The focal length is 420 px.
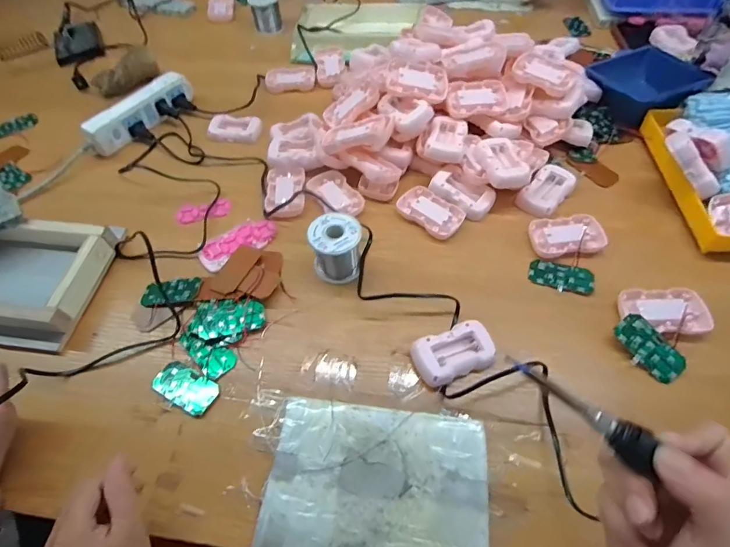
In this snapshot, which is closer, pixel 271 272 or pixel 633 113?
pixel 271 272

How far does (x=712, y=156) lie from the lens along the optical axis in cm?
52.4

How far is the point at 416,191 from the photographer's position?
1.935 feet

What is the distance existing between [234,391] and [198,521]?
0.121m

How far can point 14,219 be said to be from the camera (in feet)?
1.764

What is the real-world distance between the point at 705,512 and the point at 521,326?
0.287 metres

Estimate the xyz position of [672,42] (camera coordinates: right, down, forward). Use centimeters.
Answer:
(53.4, -40.1, 73.1)

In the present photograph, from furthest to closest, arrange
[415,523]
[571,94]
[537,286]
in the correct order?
1. [571,94]
2. [537,286]
3. [415,523]

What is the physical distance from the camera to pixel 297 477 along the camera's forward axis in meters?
0.393

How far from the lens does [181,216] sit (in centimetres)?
59.2

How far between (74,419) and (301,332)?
9.96 inches

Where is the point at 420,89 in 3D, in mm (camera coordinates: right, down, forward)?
(78, -258, 591)

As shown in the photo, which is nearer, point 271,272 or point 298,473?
point 298,473

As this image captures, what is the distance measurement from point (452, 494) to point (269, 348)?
24.0 cm

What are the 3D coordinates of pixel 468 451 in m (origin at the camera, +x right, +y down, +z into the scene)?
(0.099, 0.170, 0.400)

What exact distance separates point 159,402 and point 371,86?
0.503 meters

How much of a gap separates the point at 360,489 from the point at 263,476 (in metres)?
0.094

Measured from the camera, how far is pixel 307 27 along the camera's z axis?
823mm

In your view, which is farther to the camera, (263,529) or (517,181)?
(517,181)

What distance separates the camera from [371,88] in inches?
24.40

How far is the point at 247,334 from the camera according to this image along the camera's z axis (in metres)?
0.481

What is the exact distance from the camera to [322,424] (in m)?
0.420

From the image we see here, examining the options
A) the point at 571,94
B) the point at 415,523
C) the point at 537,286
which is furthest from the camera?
the point at 571,94
